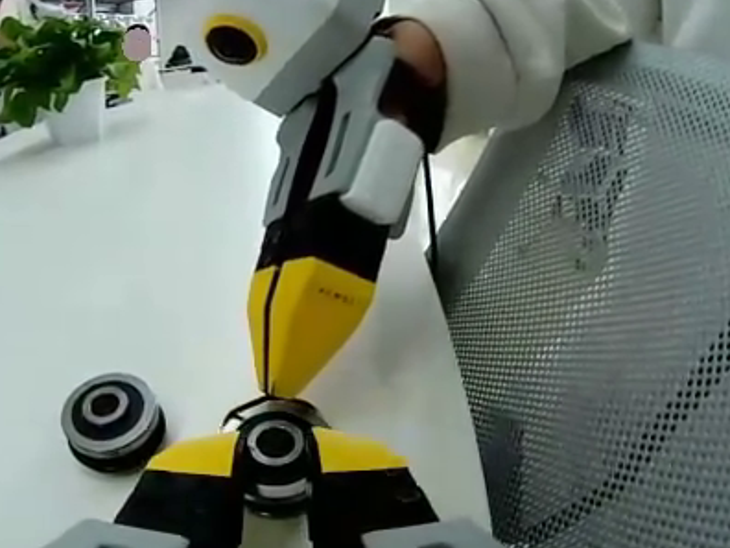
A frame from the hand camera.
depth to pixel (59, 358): 16 cm.
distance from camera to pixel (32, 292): 20 cm.
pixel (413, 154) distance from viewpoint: 12 cm.
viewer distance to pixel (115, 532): 5 cm.
